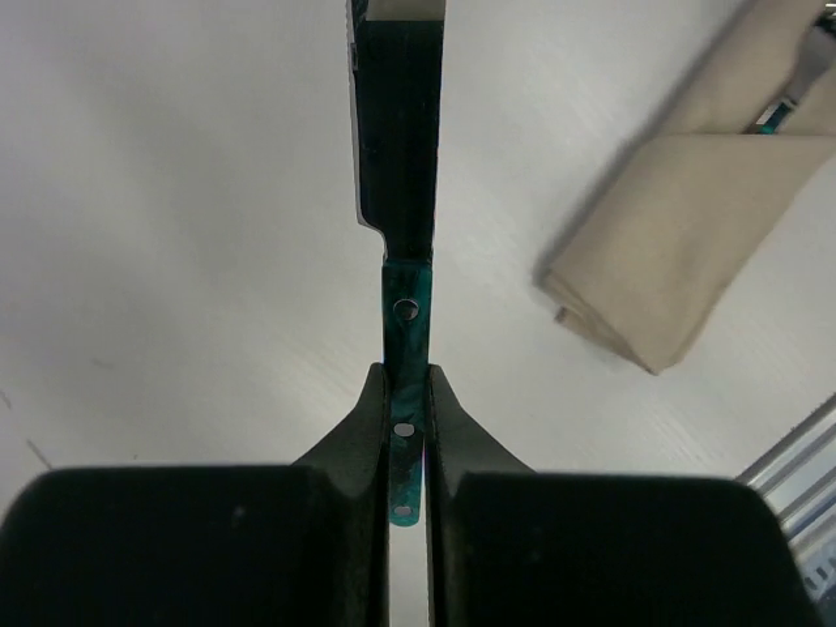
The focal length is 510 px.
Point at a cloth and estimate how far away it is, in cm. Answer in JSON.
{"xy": [669, 235], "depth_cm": 25.3}
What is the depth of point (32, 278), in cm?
24.1
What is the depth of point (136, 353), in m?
0.258
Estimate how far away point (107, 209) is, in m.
0.237
